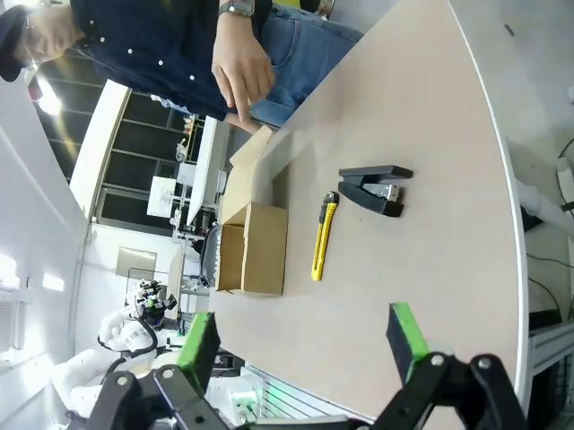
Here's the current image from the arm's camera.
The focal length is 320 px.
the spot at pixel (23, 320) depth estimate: 2.6 meters
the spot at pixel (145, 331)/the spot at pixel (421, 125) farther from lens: the spot at pixel (145, 331)
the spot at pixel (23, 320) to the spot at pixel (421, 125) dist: 4.0 meters
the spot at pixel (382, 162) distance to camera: 0.4 meters
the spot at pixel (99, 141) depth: 5.8 meters
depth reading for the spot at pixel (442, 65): 0.3 meters
